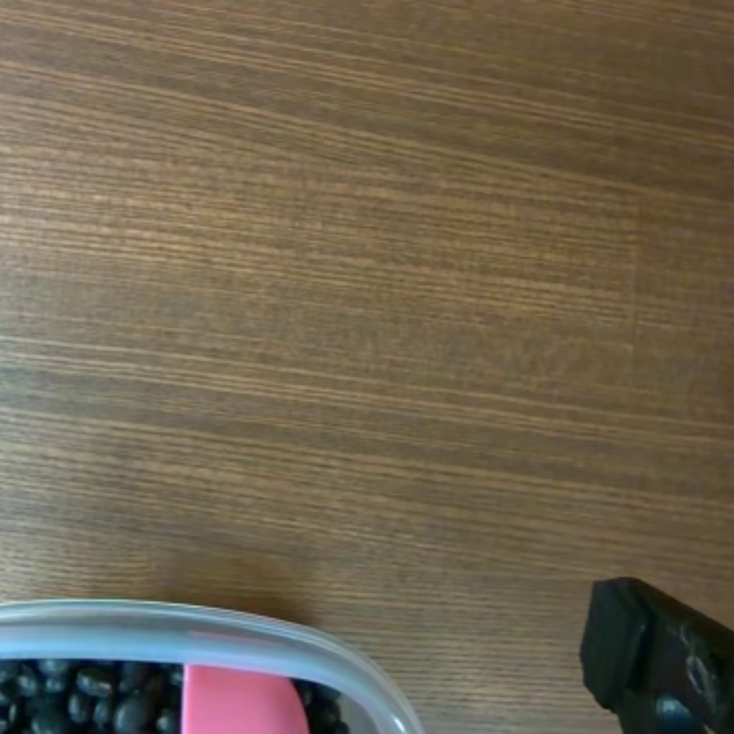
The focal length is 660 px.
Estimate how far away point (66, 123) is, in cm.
24.7
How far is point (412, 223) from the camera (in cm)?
25.2
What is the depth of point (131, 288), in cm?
24.4
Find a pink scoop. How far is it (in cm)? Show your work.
Pixel: (239, 702)
Endpoints: (184, 699), (298, 699)
Size in the image = 298 − 184 = 114 px
Real size ≈ 3.1 cm
Depth = focal length × real size / size in the image = 660 × 3.1 / 114 = 17.9 cm
